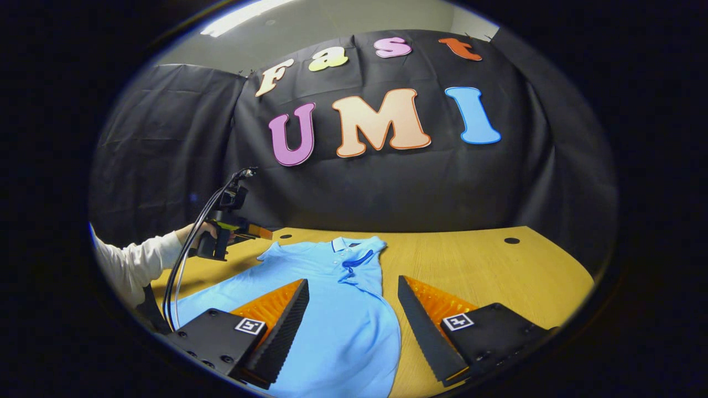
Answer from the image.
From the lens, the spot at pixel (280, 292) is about 0.11 meters away.
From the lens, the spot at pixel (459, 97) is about 0.46 meters away.
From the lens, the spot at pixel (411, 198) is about 0.61 meters away.
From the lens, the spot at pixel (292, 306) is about 0.09 meters away.
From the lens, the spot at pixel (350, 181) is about 0.68 meters away.
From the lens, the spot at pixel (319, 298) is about 0.28 meters away.
